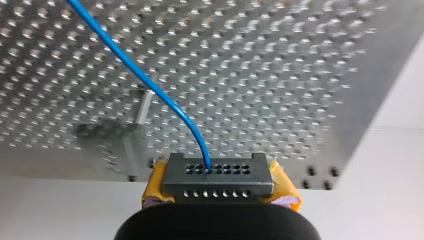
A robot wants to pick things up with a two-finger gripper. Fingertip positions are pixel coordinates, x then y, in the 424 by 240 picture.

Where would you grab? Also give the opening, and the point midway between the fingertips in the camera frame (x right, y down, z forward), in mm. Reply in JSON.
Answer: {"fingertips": [[130, 96], [161, 107]], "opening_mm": 33, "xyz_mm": [-71, -28, 321]}

